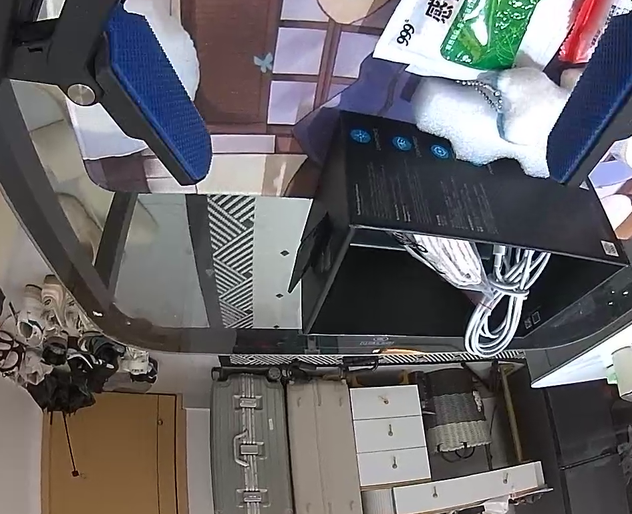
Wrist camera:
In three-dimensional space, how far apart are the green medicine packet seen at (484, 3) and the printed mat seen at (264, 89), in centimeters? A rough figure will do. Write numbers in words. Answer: eleven centimetres
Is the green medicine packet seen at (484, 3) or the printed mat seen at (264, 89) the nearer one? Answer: the green medicine packet
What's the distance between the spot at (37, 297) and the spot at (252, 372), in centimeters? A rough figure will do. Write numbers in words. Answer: one hundred two centimetres
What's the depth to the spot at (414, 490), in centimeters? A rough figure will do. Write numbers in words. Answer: one hundred fifty-seven centimetres
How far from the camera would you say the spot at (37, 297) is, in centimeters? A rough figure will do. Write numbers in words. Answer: one hundred eight centimetres
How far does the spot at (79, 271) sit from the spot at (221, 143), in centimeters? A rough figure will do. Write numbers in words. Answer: twenty-one centimetres
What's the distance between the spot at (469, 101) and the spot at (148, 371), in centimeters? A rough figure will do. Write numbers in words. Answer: one hundred seventy-one centimetres
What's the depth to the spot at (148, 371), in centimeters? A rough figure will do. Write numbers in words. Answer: one hundred fifty-nine centimetres
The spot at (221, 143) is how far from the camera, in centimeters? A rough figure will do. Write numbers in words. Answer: twenty-two centimetres
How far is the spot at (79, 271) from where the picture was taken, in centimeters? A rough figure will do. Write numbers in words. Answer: thirty-three centimetres
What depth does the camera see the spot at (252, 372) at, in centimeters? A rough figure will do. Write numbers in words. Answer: one hundred seventy-nine centimetres
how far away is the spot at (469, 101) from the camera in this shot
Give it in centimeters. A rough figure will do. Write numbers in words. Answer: seventeen centimetres
